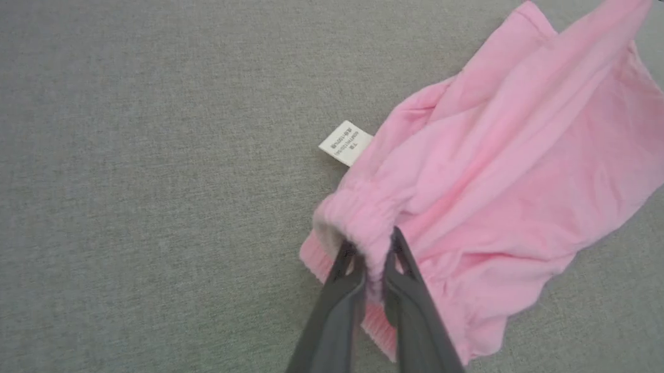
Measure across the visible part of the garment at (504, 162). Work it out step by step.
True span ≈ 14.5 cm
Edges: (428, 86), (587, 245)
Apparent span = √((587 − 428)² + (245 − 86)²) = 225 px
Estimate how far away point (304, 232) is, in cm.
16.7
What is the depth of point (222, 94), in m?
0.19
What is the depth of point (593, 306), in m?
0.19
